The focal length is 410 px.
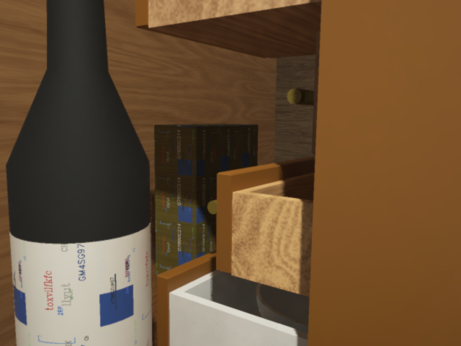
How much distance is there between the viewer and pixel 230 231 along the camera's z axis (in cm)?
28.7

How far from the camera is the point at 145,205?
0.761ft

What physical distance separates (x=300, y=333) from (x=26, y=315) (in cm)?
16.4

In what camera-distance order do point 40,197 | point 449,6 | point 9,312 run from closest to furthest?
point 449,6
point 40,197
point 9,312

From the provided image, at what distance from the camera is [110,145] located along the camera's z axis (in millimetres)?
211

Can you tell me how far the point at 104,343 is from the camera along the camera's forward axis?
0.22 metres

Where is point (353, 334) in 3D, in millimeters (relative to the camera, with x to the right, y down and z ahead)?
(65, 85, 220)

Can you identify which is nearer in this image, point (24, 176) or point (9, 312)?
point (24, 176)

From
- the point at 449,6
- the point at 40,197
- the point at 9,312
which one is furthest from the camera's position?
the point at 9,312

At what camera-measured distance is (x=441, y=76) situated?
184 millimetres

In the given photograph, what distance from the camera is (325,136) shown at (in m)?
0.22

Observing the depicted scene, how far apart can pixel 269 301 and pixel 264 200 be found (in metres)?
0.15

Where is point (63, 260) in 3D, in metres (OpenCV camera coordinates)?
(-0.082, 0.043, 0.204)

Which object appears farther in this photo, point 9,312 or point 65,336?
point 9,312

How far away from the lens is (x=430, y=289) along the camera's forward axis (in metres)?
0.20

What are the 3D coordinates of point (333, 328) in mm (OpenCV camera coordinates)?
(56, 85, 226)

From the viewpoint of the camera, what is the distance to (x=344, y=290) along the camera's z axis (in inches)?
8.68

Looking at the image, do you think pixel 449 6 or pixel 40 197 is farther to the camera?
pixel 40 197

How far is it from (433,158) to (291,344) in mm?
152

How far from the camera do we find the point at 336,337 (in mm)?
226

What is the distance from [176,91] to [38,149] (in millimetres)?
516

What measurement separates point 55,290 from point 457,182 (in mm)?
197

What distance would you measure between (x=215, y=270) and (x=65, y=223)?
199 millimetres
